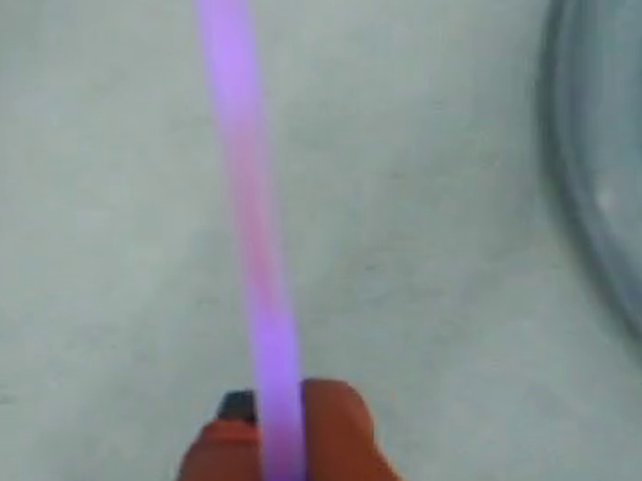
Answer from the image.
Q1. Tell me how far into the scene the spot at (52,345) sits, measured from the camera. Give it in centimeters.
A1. Maybe 27.9cm.

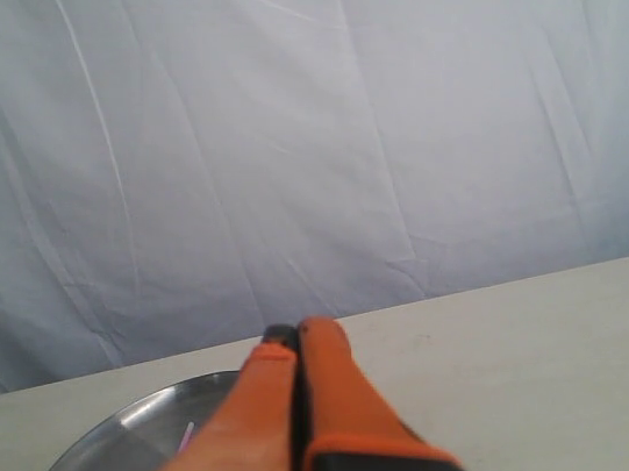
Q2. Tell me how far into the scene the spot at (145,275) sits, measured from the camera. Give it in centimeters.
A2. Maybe 87.5cm.

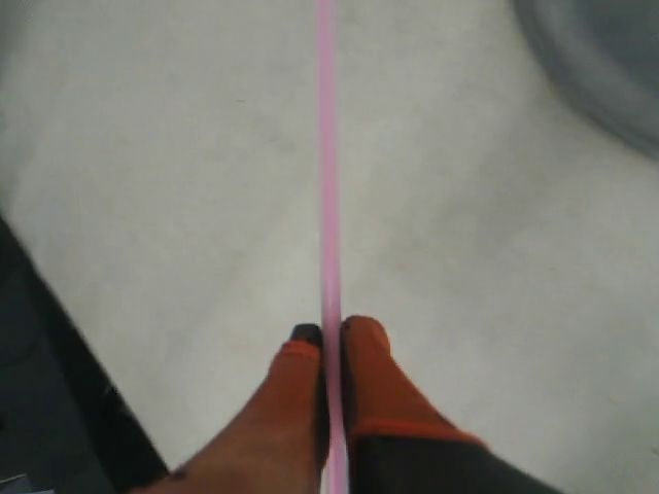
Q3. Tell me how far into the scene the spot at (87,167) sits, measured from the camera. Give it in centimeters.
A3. Maybe 41.0cm.

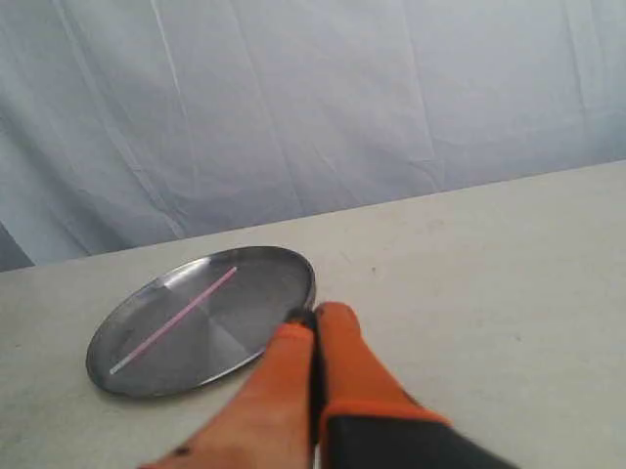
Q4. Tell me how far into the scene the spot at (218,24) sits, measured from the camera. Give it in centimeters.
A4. Maybe 74.9cm.

